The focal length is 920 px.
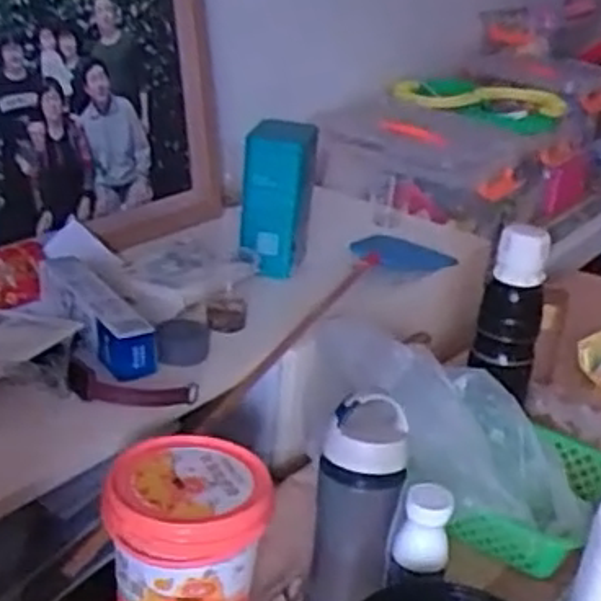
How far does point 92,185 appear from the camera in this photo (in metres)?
1.15

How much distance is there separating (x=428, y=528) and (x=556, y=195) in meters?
1.34

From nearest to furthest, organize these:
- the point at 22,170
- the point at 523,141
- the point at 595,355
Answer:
the point at 22,170 → the point at 595,355 → the point at 523,141

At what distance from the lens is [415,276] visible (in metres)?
1.23

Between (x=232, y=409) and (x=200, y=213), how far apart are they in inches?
15.07

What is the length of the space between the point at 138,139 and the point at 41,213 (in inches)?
7.40

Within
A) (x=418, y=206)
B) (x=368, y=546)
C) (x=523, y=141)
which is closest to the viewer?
(x=368, y=546)

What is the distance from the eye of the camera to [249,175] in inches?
43.23

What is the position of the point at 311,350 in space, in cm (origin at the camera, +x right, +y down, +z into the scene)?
(1.1, 5.3, 98.2)

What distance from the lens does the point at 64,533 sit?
901 mm

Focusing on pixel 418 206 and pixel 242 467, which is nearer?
pixel 242 467

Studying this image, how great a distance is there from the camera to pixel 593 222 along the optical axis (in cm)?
181.9

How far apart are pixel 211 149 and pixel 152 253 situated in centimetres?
25.5

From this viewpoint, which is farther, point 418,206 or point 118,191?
point 418,206

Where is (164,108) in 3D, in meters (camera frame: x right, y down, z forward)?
(-0.186, -0.261, 1.249)

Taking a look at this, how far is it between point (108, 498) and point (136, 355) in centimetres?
21.4

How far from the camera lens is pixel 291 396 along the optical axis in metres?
1.00

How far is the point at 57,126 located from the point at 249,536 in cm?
62.9

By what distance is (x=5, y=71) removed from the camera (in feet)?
3.44

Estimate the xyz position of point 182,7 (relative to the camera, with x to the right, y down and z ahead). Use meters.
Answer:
(-0.157, -0.389, 1.219)

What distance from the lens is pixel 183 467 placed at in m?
0.75

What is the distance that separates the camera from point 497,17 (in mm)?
1957
